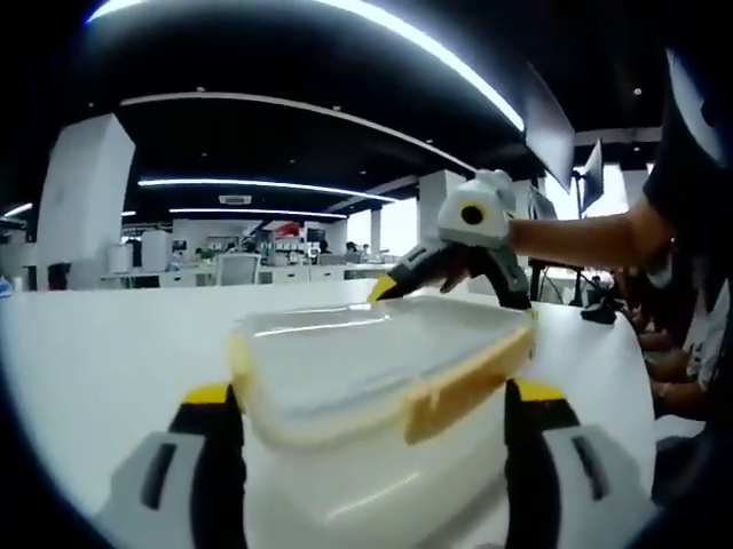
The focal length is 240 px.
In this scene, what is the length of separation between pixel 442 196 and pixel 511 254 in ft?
14.401

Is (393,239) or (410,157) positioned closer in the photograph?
(410,157)

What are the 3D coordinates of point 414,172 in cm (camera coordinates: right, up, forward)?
(87.1, 203.0, 449.5)

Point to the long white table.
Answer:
(103,355)

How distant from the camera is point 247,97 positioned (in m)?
1.856

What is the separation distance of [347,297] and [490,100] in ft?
8.375

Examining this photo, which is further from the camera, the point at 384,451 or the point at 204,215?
the point at 204,215

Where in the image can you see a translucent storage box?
[378, 480]

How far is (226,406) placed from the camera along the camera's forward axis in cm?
7.1

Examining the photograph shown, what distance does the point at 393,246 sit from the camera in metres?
5.415

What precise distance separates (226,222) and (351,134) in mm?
3928

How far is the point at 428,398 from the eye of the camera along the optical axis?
0.069m

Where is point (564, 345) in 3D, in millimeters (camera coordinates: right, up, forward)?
(286, -108, 259)

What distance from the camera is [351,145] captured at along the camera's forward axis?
3.465 metres

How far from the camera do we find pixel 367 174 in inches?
180.76

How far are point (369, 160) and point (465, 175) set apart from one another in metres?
2.047

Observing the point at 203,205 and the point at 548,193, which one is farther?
the point at 203,205

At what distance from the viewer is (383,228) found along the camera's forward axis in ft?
18.118

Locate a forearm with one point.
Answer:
(573,235)

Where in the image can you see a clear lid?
[367, 349]

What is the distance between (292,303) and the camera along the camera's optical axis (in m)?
0.604
